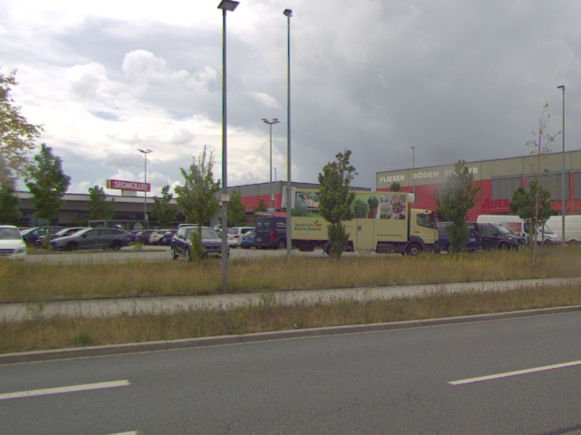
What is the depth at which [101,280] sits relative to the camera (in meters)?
14.6

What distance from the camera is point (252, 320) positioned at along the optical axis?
9788mm

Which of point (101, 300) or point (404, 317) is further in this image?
point (101, 300)

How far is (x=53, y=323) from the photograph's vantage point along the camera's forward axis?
932 centimetres

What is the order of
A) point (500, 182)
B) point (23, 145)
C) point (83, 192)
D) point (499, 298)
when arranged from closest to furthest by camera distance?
point (499, 298) < point (23, 145) < point (500, 182) < point (83, 192)

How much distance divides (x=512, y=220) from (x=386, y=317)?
30.0m

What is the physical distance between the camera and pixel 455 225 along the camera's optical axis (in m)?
28.5

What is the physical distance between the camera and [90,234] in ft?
123

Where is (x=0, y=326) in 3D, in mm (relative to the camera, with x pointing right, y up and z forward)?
(-4505, -1681, 9689)

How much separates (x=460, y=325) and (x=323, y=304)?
126 inches

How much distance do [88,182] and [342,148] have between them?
62398 millimetres

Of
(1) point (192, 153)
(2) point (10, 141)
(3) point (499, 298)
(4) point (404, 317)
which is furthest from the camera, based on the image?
(1) point (192, 153)

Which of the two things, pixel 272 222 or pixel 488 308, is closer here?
pixel 488 308

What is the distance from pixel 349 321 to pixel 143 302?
198 inches

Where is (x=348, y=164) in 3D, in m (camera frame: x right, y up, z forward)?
(2.67, 2.28, 24.87)

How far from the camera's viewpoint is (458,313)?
10172 mm

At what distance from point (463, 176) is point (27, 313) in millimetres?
23432

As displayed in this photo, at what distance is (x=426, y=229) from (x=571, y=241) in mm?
13278

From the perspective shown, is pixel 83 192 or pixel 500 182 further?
pixel 83 192

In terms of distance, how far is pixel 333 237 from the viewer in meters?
24.9

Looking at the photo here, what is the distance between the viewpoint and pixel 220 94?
48.7ft

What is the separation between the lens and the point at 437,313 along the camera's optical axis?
1007 cm

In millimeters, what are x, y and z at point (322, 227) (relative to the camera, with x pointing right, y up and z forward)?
(1758, -481, 28871)
